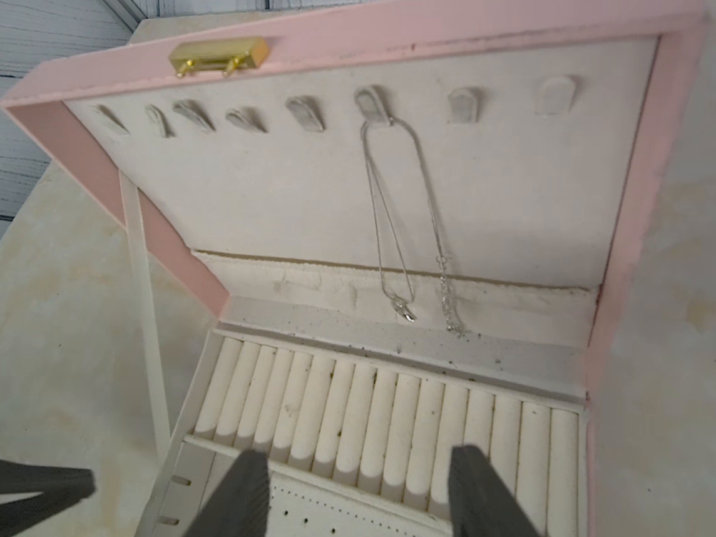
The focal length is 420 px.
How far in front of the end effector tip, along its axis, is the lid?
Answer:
About 5.6 cm
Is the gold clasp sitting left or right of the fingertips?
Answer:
Left
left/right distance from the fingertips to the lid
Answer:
Right 4.7 cm
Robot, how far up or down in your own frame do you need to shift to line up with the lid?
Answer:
Up 6.8 cm
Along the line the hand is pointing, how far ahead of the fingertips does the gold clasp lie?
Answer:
About 7.2 cm
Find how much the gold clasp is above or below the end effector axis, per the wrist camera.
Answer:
Up 7.1 cm
